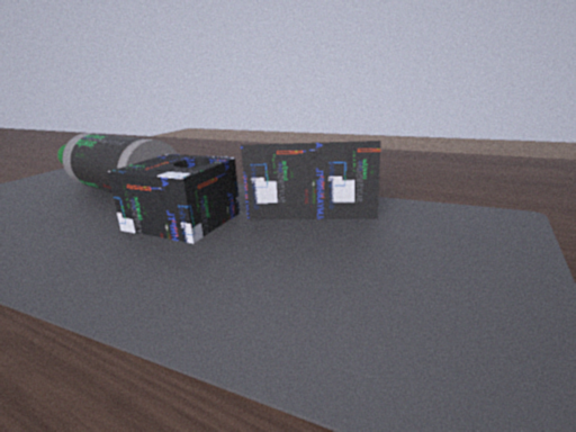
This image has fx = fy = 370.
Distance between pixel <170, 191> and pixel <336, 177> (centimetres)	13.9
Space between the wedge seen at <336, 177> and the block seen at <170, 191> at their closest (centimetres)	1.1
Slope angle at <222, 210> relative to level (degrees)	90
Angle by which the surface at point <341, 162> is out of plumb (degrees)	0
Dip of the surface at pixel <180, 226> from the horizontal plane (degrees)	90
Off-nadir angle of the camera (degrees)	69
